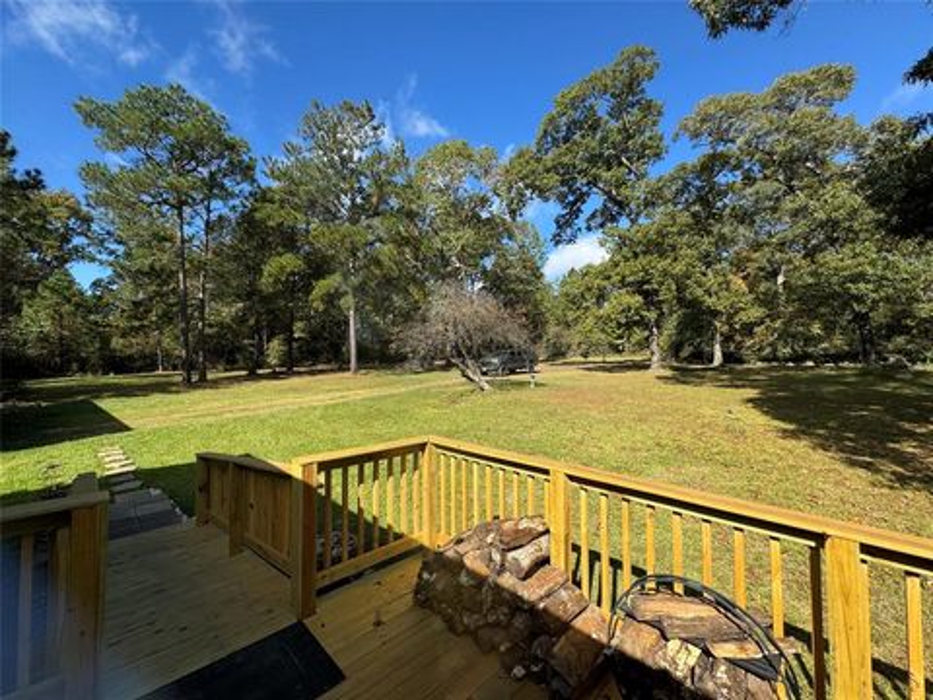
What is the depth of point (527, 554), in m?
2.348
